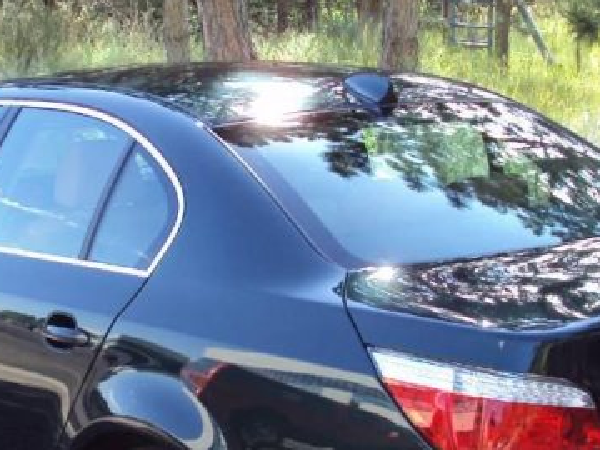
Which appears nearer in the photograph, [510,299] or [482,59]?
[510,299]

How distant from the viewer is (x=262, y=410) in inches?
128

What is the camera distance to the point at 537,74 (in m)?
15.5

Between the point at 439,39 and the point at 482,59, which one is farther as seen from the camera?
the point at 439,39

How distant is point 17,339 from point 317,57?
13574 mm

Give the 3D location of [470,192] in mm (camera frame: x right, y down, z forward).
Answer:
(499, -93, 4010)

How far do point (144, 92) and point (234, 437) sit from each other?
54.0 inches

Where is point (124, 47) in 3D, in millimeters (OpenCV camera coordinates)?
(-2429, -2448, 18555)

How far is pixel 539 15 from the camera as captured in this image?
2150cm

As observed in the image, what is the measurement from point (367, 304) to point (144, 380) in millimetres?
682

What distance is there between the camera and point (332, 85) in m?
4.49

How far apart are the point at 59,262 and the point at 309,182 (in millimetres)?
803

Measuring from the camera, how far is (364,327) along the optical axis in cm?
317

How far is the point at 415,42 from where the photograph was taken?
38.9 feet

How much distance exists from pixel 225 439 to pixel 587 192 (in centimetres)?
156

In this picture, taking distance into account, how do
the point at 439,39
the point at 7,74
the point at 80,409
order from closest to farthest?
the point at 80,409, the point at 7,74, the point at 439,39

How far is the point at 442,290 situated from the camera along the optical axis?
10.9 ft

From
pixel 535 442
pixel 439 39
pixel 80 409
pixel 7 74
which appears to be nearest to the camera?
pixel 535 442

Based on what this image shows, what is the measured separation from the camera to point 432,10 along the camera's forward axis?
33.1 m

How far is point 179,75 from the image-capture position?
4542 millimetres

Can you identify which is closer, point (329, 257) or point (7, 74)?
point (329, 257)

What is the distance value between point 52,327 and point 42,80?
1.13 metres

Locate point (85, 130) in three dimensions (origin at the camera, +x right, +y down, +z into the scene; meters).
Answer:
(-0.67, -0.30, 4.20)
